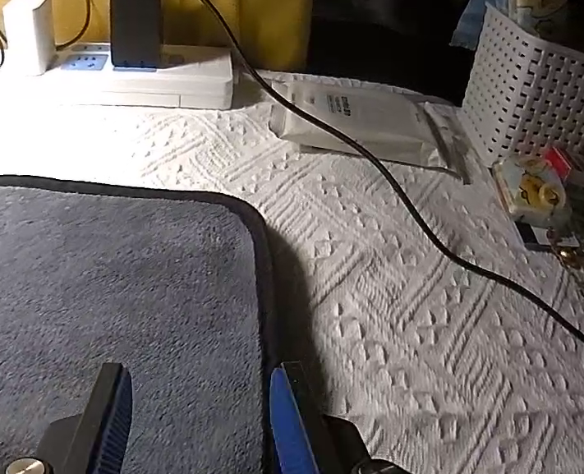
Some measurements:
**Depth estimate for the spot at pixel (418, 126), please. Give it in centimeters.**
37.1 centimeters

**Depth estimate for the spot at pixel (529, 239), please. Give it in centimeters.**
31.6 centimeters

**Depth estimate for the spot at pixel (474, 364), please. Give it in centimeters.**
24.0 centimeters

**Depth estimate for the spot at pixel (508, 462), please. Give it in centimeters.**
19.9 centimeters

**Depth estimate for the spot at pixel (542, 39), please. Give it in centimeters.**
31.3 centimeters

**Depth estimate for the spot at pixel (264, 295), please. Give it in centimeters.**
23.3 centimeters

